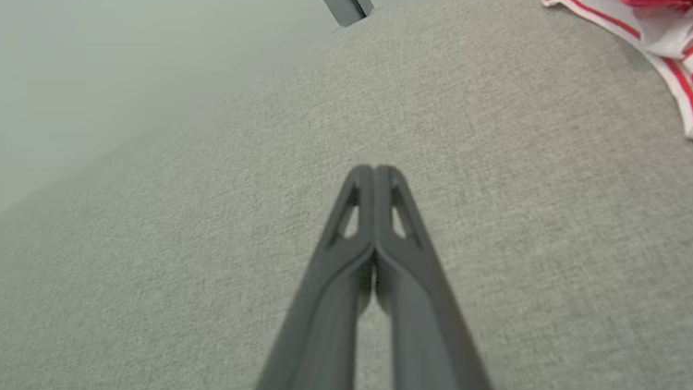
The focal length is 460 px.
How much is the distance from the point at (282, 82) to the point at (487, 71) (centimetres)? It comes to 20.0 cm.
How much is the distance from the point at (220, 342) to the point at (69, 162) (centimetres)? It comes to 88.6 cm.
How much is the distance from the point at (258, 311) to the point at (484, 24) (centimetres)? It comes to 22.5 cm.
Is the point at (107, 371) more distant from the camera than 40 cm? no
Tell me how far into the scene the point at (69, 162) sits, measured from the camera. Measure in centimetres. Depth: 94.9 cm.
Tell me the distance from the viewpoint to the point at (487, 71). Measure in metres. Looks like 0.253 m.
